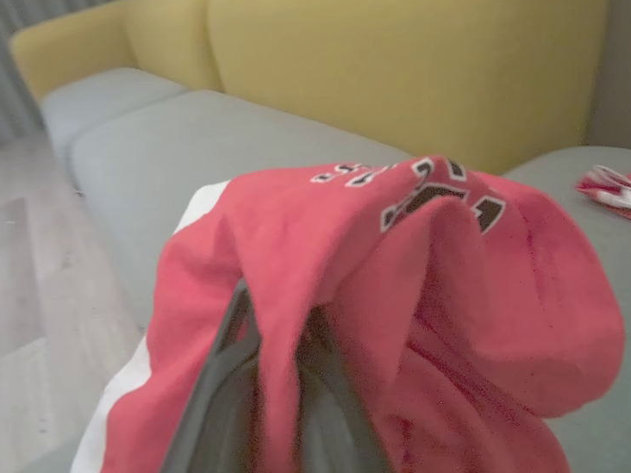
farther from camera: the point at <2, 10> or the yellow backrest at <410, 42>?
the point at <2, 10>
So how far away from us is the point at <404, 55> in this picture? In centimetres, please. Round it.
around 81 centimeters
At what distance from the camera does the point at <424, 105> appear? In centimetres, please. Round it.
around 82 centimeters
How far is the point at <65, 139> from where the picture was taken? In centimetres, please. Round it.
around 150 centimeters
